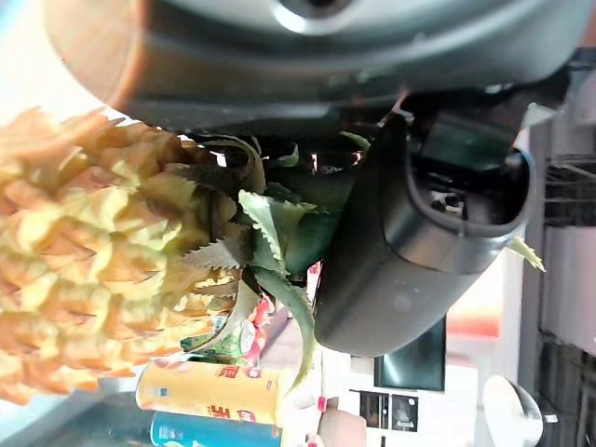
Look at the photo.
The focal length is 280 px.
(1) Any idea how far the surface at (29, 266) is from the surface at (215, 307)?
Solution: 4.8 centimetres
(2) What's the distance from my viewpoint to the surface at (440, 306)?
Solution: 7.0 centimetres
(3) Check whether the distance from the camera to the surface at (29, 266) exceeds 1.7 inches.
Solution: Yep
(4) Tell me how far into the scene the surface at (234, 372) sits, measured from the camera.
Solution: 35.6 centimetres
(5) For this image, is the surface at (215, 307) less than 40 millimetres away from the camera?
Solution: Nope
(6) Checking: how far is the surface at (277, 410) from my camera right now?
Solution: 32.7 centimetres
